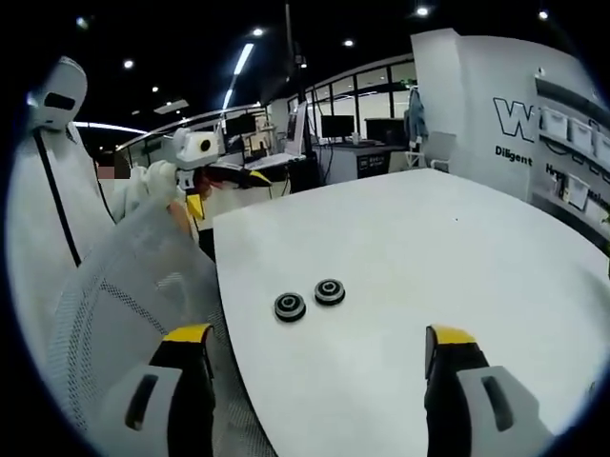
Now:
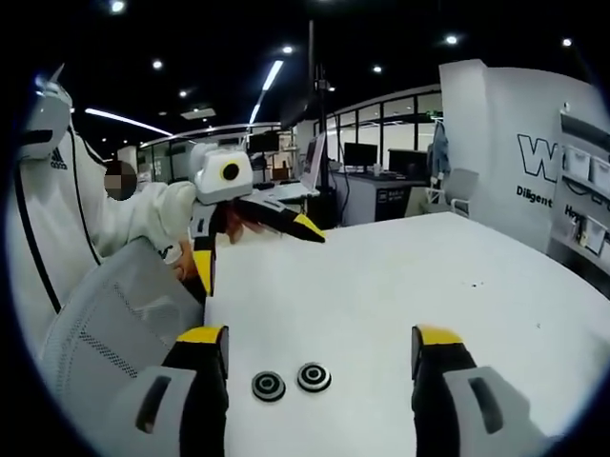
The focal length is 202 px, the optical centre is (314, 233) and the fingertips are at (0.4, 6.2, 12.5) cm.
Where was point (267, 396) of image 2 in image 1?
[290, 315]
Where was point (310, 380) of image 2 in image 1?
[326, 292]
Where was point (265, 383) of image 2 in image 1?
[287, 302]
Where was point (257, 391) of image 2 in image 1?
[280, 311]
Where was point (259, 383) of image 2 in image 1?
[281, 302]
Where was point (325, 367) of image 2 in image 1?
[338, 282]
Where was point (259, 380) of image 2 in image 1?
[281, 300]
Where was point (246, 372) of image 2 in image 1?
[265, 301]
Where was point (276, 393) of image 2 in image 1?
[297, 311]
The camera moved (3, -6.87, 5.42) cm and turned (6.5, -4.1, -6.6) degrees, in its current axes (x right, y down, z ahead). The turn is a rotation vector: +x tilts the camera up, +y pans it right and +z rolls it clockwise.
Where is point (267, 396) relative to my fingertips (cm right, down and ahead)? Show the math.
Match in image 1: (290, 315)
Lens distortion: too large to triangulate
Estimated depth ≈ 17.9 cm
Right of the camera ≈ -5.6 cm
Down from the camera ≈ 19.7 cm
From the fingertips = (right, down, depth) - fingertips = (-5.6, 19.7, 17.9) - (0.4, 6.2, 12.5) = (-6.0, 13.5, 5.4) cm
Would closing now pinch that exact spot? no
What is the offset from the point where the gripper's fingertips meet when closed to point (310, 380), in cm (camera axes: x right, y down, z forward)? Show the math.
Match in image 1: (326, 292)
Lens distortion: too large to triangulate
Estimated depth ≈ 20.4 cm
Right of the camera ≈ -0.6 cm
Down from the camera ≈ 18.4 cm
From the fingertips = (right, down, depth) - fingertips = (-0.6, 18.4, 20.4) - (0.4, 6.2, 12.5) = (-1.0, 12.2, 7.9) cm
Would closing now pinch that exact spot? no
